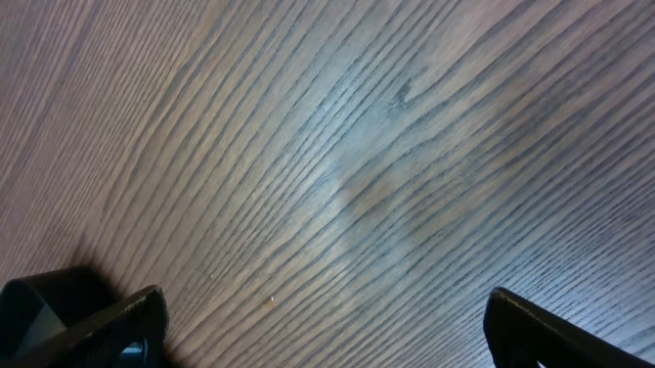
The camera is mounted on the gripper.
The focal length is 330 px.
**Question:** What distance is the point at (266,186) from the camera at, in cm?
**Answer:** roughly 21.1 centimeters

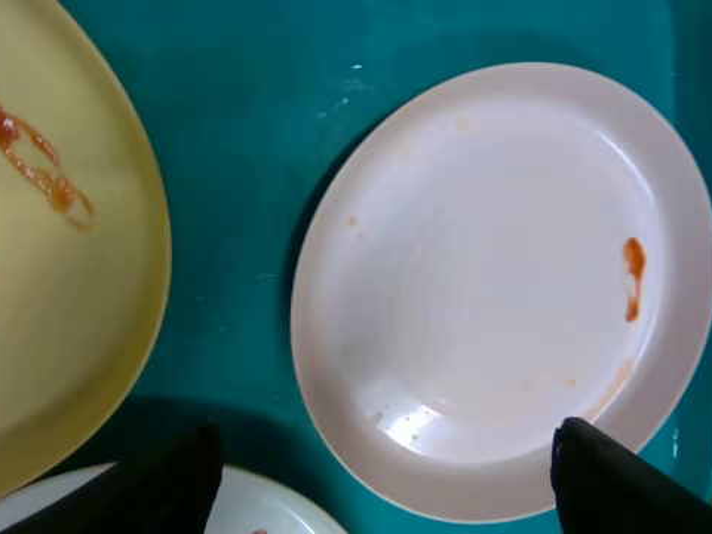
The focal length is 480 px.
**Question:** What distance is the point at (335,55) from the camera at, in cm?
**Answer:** roughly 17.8 centimeters

